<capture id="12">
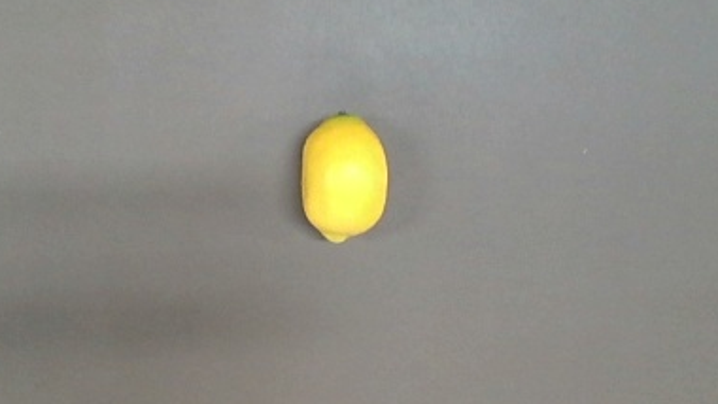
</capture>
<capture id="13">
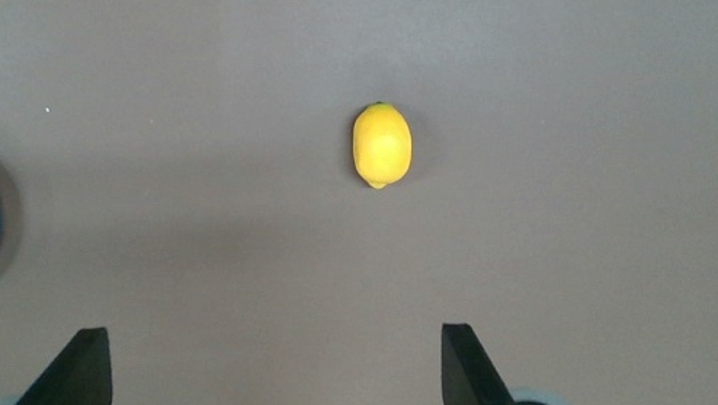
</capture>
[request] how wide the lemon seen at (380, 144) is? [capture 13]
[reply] Something like 6.4 cm.
